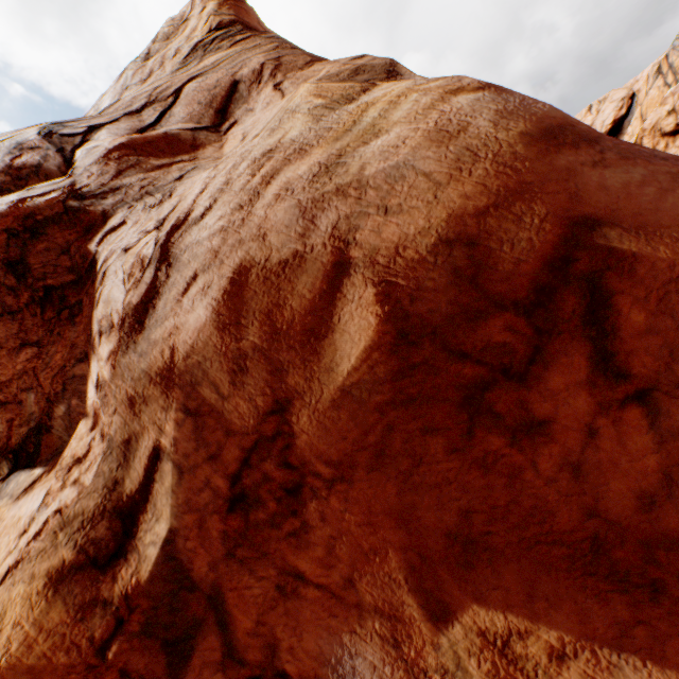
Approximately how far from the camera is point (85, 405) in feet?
19.3

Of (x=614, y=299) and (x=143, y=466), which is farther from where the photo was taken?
(x=143, y=466)

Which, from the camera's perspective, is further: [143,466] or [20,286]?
[20,286]

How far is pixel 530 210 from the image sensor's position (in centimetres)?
307

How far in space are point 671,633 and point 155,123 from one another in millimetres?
13201

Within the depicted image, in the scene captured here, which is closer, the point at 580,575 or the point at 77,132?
the point at 580,575

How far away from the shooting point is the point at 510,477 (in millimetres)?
3258

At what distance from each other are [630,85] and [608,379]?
89.9m

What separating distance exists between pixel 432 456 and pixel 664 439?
199 cm

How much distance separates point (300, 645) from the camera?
382 cm

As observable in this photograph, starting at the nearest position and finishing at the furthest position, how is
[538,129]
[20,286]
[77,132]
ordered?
[538,129], [20,286], [77,132]

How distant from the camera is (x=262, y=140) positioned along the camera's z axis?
211 inches

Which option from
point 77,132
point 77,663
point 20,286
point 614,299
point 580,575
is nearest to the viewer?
point 614,299

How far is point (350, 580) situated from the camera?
373 cm

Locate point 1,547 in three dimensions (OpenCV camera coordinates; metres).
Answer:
(-4.88, 3.01, 4.90)

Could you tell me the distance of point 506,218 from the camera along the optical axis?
122 inches

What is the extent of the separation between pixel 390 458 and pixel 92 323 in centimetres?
553

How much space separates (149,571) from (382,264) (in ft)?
15.1

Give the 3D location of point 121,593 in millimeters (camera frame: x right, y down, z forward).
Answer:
(-2702, 3149, 4207)

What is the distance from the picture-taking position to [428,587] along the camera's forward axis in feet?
11.5

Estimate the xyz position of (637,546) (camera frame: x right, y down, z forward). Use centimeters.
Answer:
(267, 186, 304)

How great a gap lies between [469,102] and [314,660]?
6.49m

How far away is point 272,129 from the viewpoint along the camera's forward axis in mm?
5379
